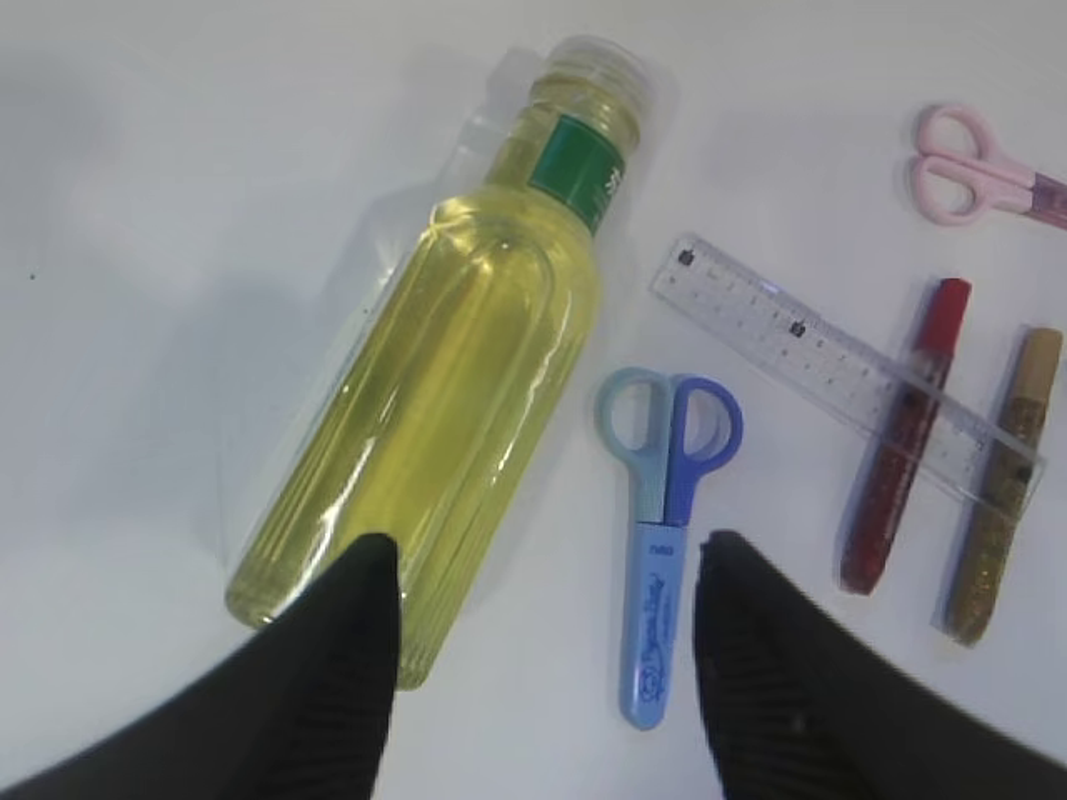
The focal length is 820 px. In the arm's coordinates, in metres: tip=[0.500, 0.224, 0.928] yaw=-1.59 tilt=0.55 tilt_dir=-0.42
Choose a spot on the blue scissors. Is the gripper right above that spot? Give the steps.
Blue scissors: at (664, 474)
Going straight down, the gripper lands at: (451, 540)
Offset right in the image ≈ 0.082 m
Offset up in the image ≈ 0.020 m
Image right, in the arm's axes = (cos(yaw), sin(yaw)) = (cos(-1.59), sin(-1.59)) = (-0.019, -1.000)
Image up, in the arm's axes = (-sin(yaw), cos(yaw)) = (1.000, -0.019)
Move = offset right × image right + offset up × image up = 0.082 × (-0.019, -1.000) + 0.020 × (1.000, -0.019) = (0.018, -0.082) m
New position = tip + move = (0.500, 0.224) + (0.018, -0.082) = (0.518, 0.142) m
Distance to move = √(0.018² + (-0.082)²) = 0.084 m
Lined up (within 0.02 m)? 0.084 ≥ 0.02, so no
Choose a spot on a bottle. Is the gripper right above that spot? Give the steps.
Bottle: at (424, 437)
Going straight down, the gripper lands at: (451, 540)
Offset right in the image ≈ -0.009 m
Offset up in the image ≈ 0.028 m
Image right, in the arm's axes = (cos(yaw), sin(yaw)) = (cos(-1.59), sin(-1.59)) = (-0.019, -1.000)
Image up, in the arm's axes = (-sin(yaw), cos(yaw)) = (1.000, -0.019)
Move = offset right × image right + offset up × image up = -0.009 × (-0.019, -1.000) + 0.028 × (1.000, -0.019) = (0.028, 0.008) m
New position = tip + move = (0.500, 0.224) + (0.028, 0.008) = (0.528, 0.232) m
Distance to move = √(0.028² + 0.008²) = 0.029 m
Lined up (within 0.02 m)? 0.029 ≥ 0.02, so no
